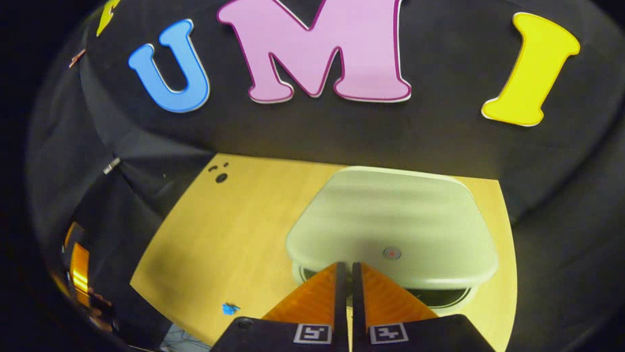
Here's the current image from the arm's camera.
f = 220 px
Prompt: what depth is the surface at (506,54) at
Report lengths in cm. Number only.
Response: 19.6

Prompt: The surface at (327,240) is how far from the surface at (506,54) in cm? Number only.
Response: 41.5

Prompt: Depth reading at the surface at (461,105) in cm? Number only.
Response: 33.3

Prompt: what is distance of the surface at (306,133) to the camera
Report lengths in cm. Number only.
Response: 56.2

Prompt: For this image, determine the depth of the surface at (282,42). Report lengths in cm. Number only.
Response: 33.2

Prompt: Which one is more in the foreground, the surface at (409,293) or the surface at (327,240)?
Response: surface at (409,293)

Prompt: Tell me the distance from the viewpoint to the surface at (464,109). Report lengths in cm. Number only.
Response: 33.5

